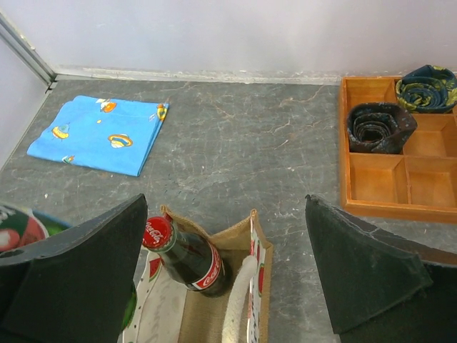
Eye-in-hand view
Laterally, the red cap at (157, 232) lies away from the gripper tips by 0.055 m to the left.
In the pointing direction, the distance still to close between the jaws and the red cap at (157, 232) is 0.022 m.
